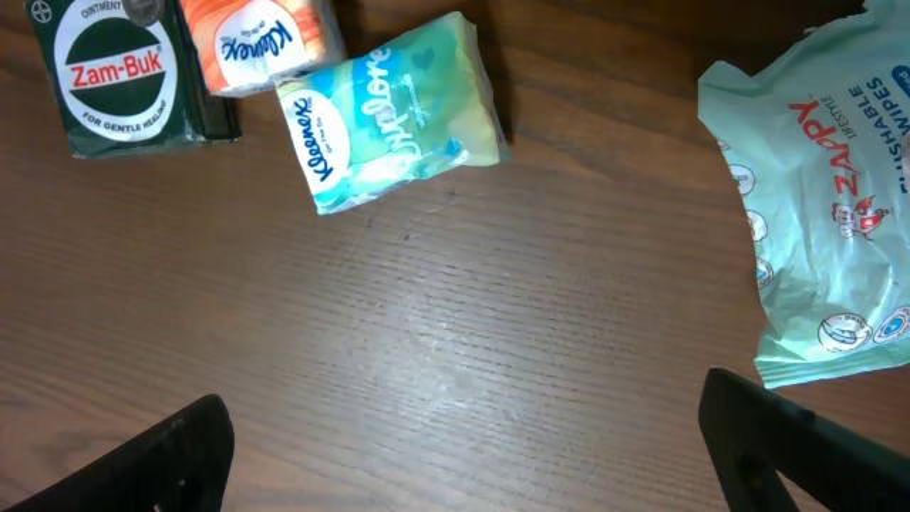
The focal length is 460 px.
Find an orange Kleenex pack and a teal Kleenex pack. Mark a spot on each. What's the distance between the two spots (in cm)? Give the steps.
Orange Kleenex pack: pixel (263, 41), depth ≈ 16.1 cm
Teal Kleenex pack: pixel (391, 114), depth ≈ 15.4 cm
Offset across the image ≈ 5.4 cm
Depth offset = 16.1 - 15.4 = 0.7 cm
Total distance = √(offset across the image² + depth offset²) = √(5.4² + 0.7²) = 5.4 cm
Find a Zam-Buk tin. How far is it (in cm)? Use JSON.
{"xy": [121, 77], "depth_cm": 17.8}
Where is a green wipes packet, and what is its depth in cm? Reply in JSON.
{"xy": [839, 214], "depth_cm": 13.6}
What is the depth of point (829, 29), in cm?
13.7
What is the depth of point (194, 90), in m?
0.176
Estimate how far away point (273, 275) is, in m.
0.216
